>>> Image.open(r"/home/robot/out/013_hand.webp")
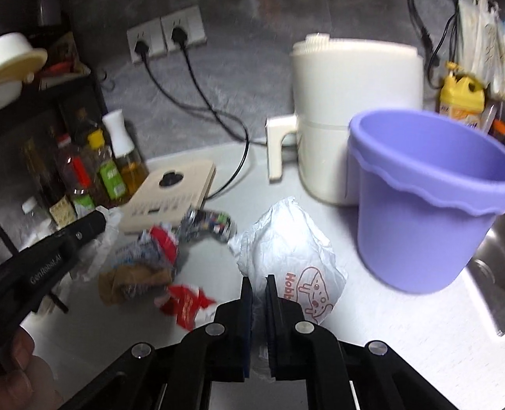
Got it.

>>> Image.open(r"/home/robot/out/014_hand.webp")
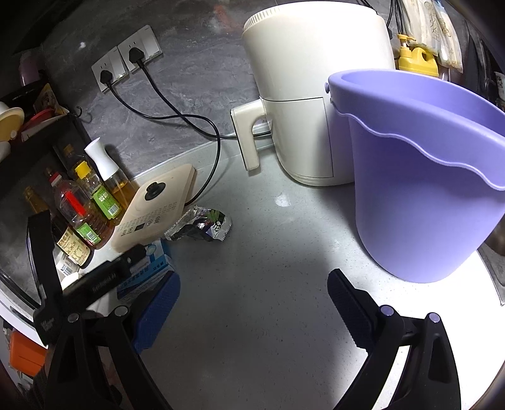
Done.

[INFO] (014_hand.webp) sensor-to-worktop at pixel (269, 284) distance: 7.9 inches
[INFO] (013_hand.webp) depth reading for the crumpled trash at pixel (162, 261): 11.3 inches
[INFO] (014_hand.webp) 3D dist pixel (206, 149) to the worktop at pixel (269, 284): 13.7 inches
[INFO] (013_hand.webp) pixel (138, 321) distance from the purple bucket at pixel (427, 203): 13.2 inches
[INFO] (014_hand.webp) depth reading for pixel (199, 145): 17.1 inches
